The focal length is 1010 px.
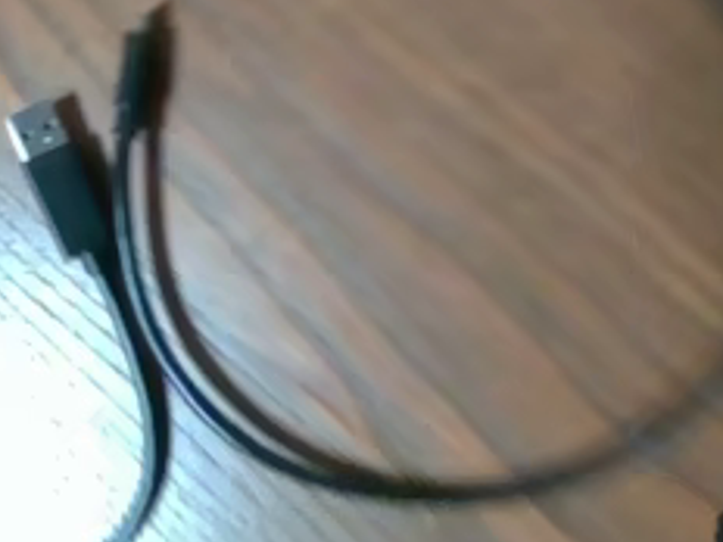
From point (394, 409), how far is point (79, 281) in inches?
3.39

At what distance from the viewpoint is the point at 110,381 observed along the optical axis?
0.847ft

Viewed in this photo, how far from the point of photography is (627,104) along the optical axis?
0.773ft

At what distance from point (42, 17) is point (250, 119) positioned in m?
0.061

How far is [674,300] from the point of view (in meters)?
0.239

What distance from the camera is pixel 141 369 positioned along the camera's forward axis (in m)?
0.257

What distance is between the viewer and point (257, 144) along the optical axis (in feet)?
0.809

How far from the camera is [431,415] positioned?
0.249 meters

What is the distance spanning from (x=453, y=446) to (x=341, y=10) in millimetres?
107

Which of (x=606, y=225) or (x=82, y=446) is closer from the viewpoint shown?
(x=606, y=225)

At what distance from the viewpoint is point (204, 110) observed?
247 mm

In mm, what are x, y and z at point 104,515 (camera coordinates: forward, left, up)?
(263, 68, -65)

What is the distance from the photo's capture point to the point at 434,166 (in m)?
0.242

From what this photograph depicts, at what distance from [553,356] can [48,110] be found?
0.450 feet

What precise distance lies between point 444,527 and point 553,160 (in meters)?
0.091

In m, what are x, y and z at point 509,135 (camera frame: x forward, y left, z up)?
(0.239, -0.033, 0.031)

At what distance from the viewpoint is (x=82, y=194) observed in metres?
0.249

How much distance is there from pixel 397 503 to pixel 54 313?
0.099m

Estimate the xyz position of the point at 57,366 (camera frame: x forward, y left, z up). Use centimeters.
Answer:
(26.0, 8.0, -2.5)
